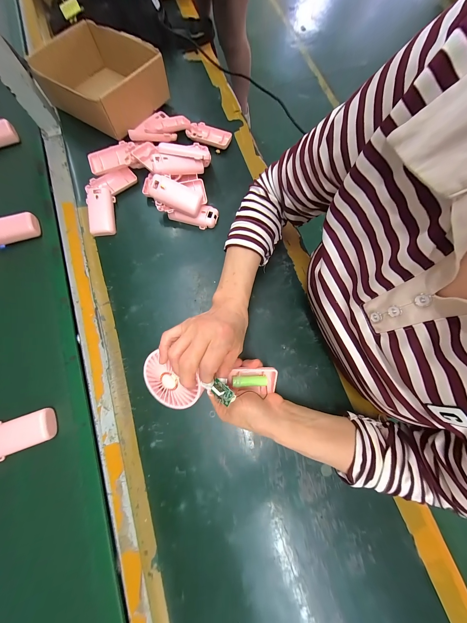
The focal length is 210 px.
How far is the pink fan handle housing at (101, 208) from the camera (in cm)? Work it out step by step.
Endpoints: (99, 187), (103, 236)
Real span ~ 9.2 cm
Apparent span = sqrt((103 - 99)**2 + (236 - 187)**2) = 49 px
Distance from the camera = focal length * real span / apparent span = 210 * 9.2 / 49 = 39.4 cm
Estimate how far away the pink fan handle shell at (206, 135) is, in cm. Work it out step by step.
Endpoints: (186, 129), (230, 143)
Real span ~ 9.9 cm
Apparent span = sqrt((230 - 186)**2 + (143 - 129)**2) = 46 px
Distance from the camera = focal length * real span / apparent span = 210 * 9.9 / 46 = 45.2 cm
